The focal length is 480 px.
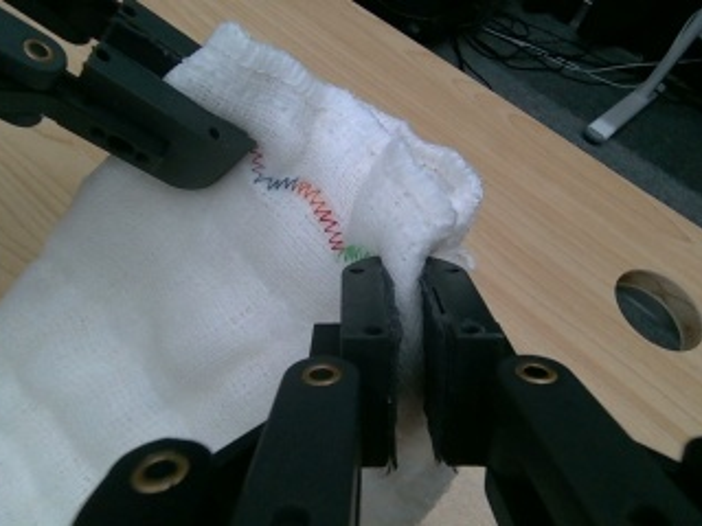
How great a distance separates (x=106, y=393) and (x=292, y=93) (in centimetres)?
8.4

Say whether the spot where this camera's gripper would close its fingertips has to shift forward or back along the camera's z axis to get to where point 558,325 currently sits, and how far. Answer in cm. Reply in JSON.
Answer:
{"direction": "forward", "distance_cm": 12.2}

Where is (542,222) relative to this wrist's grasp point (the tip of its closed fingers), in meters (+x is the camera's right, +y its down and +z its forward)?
(0.100, -0.030, 0.162)

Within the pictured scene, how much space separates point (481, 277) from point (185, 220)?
171 millimetres

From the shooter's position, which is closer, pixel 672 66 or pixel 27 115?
pixel 27 115

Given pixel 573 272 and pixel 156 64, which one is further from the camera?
pixel 573 272

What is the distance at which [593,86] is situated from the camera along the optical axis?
1637mm

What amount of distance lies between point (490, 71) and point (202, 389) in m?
1.692

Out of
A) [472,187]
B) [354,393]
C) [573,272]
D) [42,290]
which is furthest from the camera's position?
[573,272]

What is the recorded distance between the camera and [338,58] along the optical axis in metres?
0.330

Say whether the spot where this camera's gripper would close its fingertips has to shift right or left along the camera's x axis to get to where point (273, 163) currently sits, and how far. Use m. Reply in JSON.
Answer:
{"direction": "left", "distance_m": 0.029}

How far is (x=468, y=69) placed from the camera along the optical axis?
1560 millimetres

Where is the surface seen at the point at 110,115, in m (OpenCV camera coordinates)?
(-0.053, -0.033, 0.106)

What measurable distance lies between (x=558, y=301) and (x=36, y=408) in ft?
0.732

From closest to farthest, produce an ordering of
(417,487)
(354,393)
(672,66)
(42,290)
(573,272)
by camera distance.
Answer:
(354,393) → (417,487) → (42,290) → (573,272) → (672,66)

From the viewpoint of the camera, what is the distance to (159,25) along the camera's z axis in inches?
4.59

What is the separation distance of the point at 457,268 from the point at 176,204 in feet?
0.212

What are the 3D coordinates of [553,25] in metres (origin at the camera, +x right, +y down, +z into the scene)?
(0.788, -0.924, 1.820)

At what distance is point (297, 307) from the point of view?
3.93 inches

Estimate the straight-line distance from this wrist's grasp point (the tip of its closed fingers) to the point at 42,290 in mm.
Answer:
97

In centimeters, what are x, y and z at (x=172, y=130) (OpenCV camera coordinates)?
(-4.1, -3.0, 10.9)

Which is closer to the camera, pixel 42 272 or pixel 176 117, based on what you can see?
pixel 176 117

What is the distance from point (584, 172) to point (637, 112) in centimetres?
152.6

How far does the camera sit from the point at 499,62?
1614 millimetres

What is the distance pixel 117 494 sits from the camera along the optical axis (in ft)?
0.173

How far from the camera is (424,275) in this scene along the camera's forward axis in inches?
3.53

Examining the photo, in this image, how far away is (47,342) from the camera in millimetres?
126
